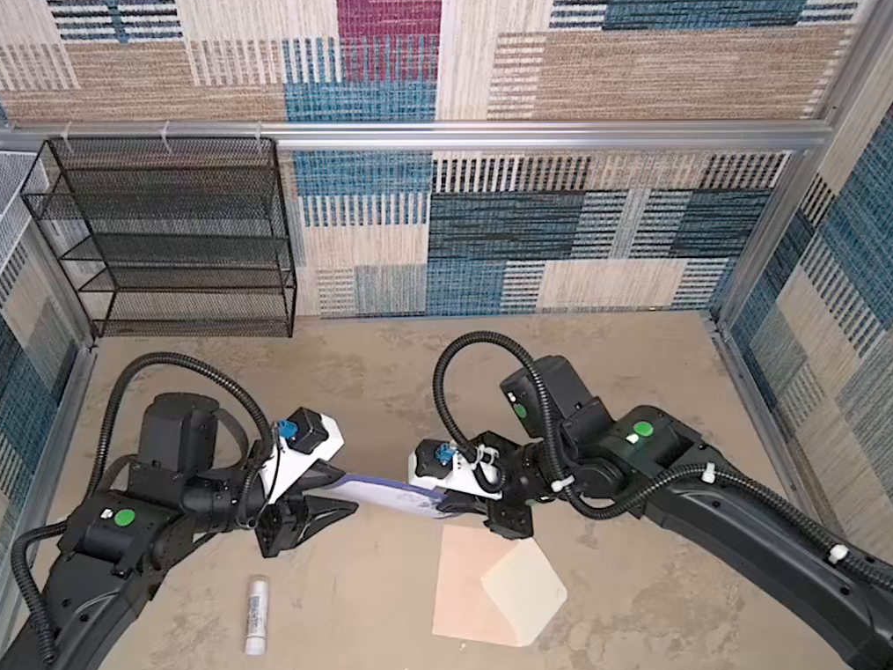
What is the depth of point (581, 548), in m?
0.946
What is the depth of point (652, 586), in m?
0.910
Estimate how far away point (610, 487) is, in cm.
53.6
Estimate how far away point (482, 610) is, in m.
0.895
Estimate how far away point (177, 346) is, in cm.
120.1
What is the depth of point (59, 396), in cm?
119.2
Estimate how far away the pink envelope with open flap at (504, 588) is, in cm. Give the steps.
True size ≈ 17.7 cm
Edges: (438, 580), (569, 596)
Size in pixels = √((569 − 438)² + (596 − 580)²) = 132 px
Focal length ≈ 670 px
Distance from the camera = focal length × true size / size in pixels = 670 × 17.7 / 132 = 89.8 cm
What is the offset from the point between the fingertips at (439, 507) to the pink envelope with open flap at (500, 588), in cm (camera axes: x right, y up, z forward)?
9.7, -14.1, 16.6
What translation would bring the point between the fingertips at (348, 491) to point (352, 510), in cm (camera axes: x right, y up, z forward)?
0.5, -1.6, -1.7
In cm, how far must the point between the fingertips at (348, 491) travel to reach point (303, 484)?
4.9
